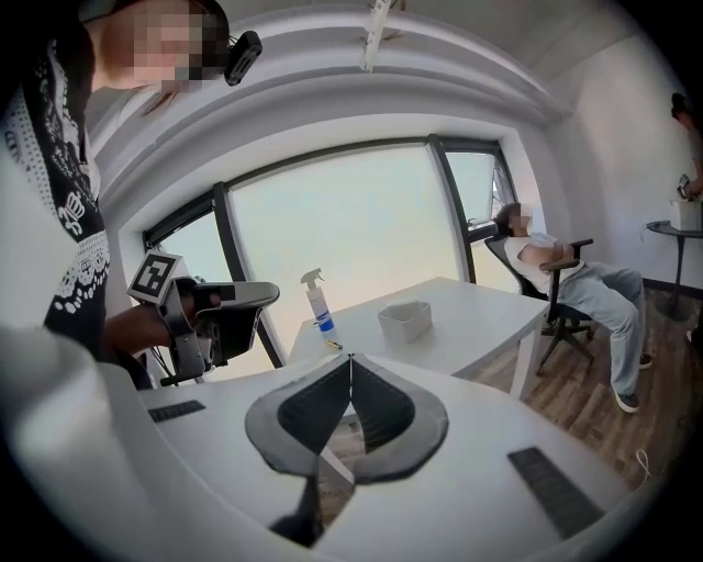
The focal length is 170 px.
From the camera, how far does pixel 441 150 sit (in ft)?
3.35

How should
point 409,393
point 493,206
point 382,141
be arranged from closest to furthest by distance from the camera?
1. point 409,393
2. point 382,141
3. point 493,206

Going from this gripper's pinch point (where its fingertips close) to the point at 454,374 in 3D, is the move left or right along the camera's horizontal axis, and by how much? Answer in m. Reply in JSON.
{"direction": "right", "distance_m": 0.207}

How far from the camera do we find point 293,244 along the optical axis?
1.08 meters

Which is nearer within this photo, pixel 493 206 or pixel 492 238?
pixel 492 238

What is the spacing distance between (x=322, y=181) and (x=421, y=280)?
1019mm

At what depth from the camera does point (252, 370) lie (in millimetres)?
1142

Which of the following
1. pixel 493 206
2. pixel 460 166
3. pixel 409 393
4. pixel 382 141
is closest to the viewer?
pixel 409 393

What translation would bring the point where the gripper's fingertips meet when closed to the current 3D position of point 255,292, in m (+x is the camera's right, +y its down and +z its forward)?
(-0.117, -0.034, 0.087)

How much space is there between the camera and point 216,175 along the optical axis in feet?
2.57

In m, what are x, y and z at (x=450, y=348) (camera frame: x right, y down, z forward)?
(0.229, 0.166, 0.341)

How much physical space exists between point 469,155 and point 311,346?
1.98m

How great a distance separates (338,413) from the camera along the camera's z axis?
0.09 meters

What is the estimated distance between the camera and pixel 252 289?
193mm

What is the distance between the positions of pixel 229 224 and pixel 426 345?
1254 mm

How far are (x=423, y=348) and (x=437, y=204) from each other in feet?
3.91

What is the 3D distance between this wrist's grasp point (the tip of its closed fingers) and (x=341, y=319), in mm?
619

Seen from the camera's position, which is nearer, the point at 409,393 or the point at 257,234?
the point at 409,393

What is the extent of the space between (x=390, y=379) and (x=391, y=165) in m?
1.37

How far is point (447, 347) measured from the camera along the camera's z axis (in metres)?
0.35

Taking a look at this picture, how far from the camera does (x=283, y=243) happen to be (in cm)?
107.2

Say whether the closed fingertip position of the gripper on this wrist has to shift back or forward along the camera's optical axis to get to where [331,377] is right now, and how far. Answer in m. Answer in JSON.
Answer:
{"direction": "back", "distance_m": 0.022}

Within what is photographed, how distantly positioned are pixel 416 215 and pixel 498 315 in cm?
96.7

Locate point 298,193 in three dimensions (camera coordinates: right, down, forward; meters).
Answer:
(-0.375, -0.576, 1.040)

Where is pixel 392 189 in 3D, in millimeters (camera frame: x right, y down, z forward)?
(287, -644, 1110)

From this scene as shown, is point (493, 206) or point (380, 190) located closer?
point (380, 190)

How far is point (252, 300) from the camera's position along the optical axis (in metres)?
0.19
